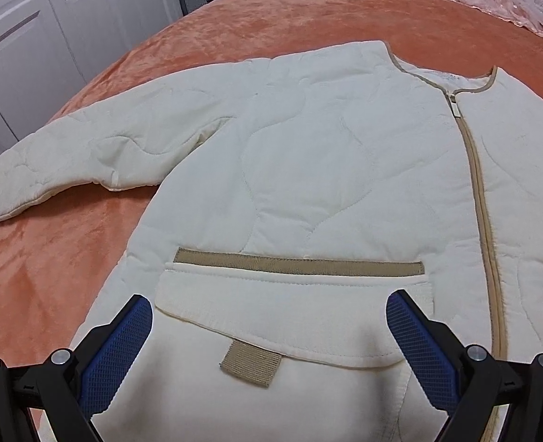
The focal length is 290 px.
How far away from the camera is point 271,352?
0.470 feet

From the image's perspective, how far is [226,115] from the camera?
10.74 inches

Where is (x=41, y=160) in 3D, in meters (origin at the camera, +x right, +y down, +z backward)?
(-0.297, -0.075, -0.283)

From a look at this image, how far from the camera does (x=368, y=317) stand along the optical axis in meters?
0.148

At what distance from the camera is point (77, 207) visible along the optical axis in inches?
10.22

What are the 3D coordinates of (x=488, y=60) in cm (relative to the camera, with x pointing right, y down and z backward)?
(43.4, -31.1, -38.8)

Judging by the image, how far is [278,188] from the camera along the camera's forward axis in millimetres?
212

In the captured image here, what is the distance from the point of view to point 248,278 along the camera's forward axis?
17.3 cm

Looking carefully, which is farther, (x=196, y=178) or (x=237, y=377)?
(x=196, y=178)

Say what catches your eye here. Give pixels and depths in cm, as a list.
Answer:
- orange blanket (267, 22): 53.7 cm

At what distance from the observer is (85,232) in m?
0.240

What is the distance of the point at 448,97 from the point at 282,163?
22.2 cm

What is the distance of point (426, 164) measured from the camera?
209mm

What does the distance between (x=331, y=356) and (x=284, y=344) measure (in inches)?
1.02

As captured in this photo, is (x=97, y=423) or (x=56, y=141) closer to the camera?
(x=97, y=423)

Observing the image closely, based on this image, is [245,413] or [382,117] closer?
[245,413]

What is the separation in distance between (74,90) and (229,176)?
1.155 meters

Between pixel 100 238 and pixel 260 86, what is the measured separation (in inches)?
8.99
